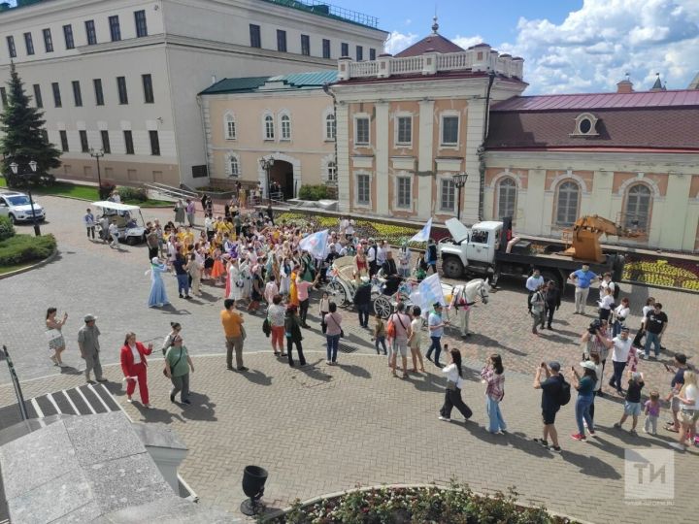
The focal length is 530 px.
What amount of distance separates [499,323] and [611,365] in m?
3.61

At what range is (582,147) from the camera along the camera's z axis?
2353 cm

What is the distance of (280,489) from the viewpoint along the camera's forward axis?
825cm

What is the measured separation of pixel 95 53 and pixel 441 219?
106 feet

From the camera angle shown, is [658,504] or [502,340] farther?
[502,340]

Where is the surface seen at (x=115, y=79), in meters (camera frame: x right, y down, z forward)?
(-18.56, -14.49, 42.16)

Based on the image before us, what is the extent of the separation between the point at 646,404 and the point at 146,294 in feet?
50.2

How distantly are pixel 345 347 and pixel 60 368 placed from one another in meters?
6.95

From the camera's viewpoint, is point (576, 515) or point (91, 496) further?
point (576, 515)

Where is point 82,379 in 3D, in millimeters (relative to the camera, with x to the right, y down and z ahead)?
(-6031, 2660, 12008)

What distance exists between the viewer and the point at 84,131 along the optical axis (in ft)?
152

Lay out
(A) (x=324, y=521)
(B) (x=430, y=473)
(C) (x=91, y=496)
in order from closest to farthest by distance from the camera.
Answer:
(C) (x=91, y=496), (A) (x=324, y=521), (B) (x=430, y=473)

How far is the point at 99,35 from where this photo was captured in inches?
1656

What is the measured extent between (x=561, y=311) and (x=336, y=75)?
24.3 m

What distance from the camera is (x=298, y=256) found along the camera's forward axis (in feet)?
58.2

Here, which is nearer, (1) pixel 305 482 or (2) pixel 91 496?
(2) pixel 91 496

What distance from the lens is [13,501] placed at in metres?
2.94

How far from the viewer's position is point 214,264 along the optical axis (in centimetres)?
1953

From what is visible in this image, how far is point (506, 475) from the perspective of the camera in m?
8.68

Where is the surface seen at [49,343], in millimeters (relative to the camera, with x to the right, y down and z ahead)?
(-6969, 1909, 12391)

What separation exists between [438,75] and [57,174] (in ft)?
130

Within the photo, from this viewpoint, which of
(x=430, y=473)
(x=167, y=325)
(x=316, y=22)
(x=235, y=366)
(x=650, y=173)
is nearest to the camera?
(x=430, y=473)

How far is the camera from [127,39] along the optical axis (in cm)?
3984
